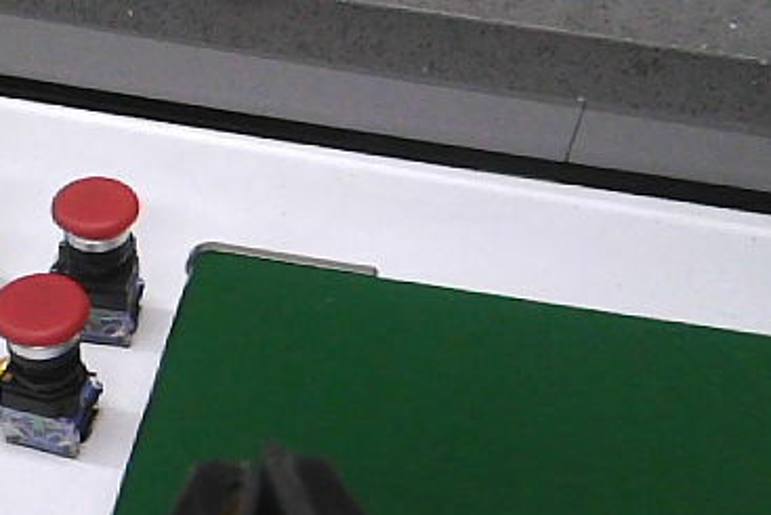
**Question:** Would panning the wrist camera slightly right bring the red button seen at (95, 209) nearer the image centre?
**Answer:** No.

**Question:** In a left-right mirrored copy of this photo, which side shows the red button seen at (95, 209), right or left?
**Answer:** Right.

